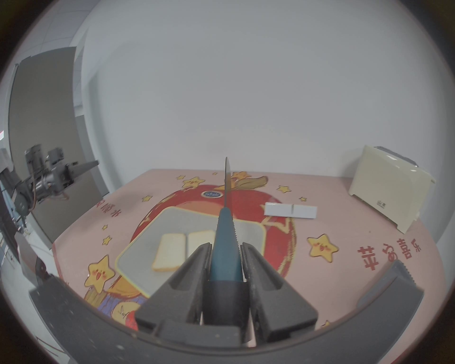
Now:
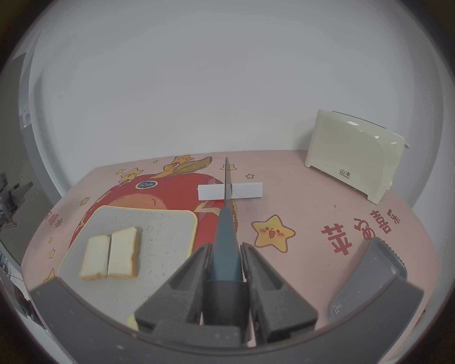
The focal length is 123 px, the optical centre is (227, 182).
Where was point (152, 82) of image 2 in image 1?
[219, 104]
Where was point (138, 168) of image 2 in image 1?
[199, 177]
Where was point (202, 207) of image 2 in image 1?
[267, 220]
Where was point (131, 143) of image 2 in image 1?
[193, 154]
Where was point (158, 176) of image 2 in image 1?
[221, 188]
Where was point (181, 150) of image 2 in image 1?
[238, 166]
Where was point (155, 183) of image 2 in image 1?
[220, 194]
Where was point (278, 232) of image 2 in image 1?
[326, 247]
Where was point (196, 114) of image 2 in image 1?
[257, 137]
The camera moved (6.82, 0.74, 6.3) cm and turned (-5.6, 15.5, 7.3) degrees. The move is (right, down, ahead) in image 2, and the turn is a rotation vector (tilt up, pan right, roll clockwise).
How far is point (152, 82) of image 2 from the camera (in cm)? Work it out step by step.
Same point in image 1: (219, 104)
Lens distortion: too large to triangulate
Estimated depth ≈ 27.9 cm
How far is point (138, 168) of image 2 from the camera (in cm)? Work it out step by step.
Same point in image 1: (199, 177)
Lens distortion: too large to triangulate
Estimated depth ≈ 36.9 cm
